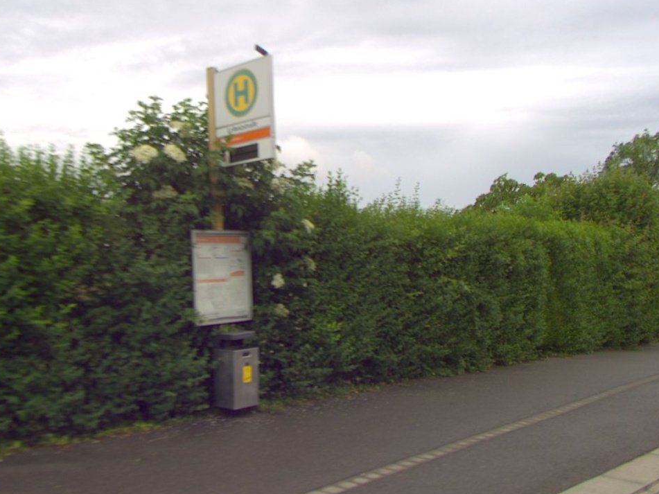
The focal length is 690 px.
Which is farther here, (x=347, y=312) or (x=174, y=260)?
(x=347, y=312)

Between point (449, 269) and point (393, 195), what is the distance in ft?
4.28

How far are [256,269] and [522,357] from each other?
246 inches

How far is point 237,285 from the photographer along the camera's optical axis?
22.7ft

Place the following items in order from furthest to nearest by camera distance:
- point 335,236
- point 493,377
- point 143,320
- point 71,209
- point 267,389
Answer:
1. point 493,377
2. point 335,236
3. point 267,389
4. point 143,320
5. point 71,209

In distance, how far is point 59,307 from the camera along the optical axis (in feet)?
20.6

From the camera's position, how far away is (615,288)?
1513cm

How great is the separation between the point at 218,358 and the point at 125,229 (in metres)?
1.49

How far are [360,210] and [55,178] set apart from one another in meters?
4.00

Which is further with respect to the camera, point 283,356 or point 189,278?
point 283,356

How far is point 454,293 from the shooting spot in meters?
9.88

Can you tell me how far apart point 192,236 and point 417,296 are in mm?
3856

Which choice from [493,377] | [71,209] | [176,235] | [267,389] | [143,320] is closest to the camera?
[71,209]

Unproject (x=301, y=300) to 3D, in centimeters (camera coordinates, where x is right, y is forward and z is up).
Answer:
(-31, 756, -56)

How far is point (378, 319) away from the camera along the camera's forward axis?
29.4 feet

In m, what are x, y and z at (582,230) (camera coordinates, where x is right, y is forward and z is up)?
(4.67, 14.15, 0.28)

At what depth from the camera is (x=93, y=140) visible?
6804 mm

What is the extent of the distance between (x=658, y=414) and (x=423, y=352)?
115 inches

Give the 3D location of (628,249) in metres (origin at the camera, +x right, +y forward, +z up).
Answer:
(6.18, 15.95, -0.08)

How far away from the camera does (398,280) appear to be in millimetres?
9179

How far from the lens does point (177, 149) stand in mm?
6243

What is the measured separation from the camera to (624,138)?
67.6m

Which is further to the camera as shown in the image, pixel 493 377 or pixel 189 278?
pixel 493 377
